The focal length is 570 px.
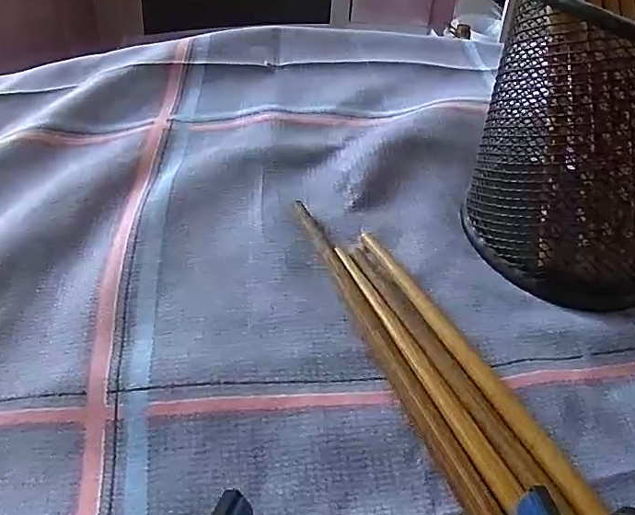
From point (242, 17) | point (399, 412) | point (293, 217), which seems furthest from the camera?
point (242, 17)

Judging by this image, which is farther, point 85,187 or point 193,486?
point 85,187

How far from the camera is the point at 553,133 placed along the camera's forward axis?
0.153 meters

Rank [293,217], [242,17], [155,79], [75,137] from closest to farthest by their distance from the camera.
[293,217] < [75,137] < [155,79] < [242,17]

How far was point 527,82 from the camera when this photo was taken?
155 mm

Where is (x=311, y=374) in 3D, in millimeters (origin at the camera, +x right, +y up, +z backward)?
(-2, -32, -153)

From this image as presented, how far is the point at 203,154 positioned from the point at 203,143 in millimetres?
10

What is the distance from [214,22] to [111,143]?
2.183m

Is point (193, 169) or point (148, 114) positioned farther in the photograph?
point (148, 114)

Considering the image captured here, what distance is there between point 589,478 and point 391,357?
64 mm

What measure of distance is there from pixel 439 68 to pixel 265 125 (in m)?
0.120

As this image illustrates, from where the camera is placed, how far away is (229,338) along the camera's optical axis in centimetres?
16.1

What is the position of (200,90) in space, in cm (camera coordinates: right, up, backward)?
(-6.1, 8.7, -27.9)

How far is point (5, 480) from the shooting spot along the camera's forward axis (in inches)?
4.83

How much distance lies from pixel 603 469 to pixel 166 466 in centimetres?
11.6

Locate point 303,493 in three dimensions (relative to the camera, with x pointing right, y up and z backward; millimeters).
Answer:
(-4, -56, -126)

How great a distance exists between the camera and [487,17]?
1813 mm

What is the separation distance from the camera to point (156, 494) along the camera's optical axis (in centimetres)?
12.4

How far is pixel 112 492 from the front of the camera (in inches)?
4.85

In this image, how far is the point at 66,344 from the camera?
0.512 feet

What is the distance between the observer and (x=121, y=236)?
19.2 cm

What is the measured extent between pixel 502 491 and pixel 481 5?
2.031 metres

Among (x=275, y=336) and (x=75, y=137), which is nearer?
(x=275, y=336)
